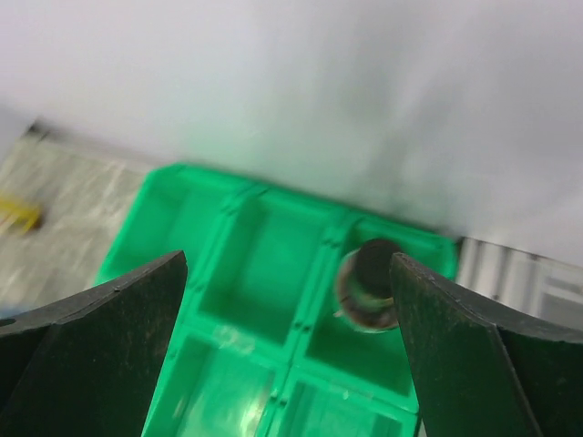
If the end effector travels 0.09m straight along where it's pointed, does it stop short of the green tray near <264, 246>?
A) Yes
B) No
A) Yes
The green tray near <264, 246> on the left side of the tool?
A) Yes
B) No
A) Yes
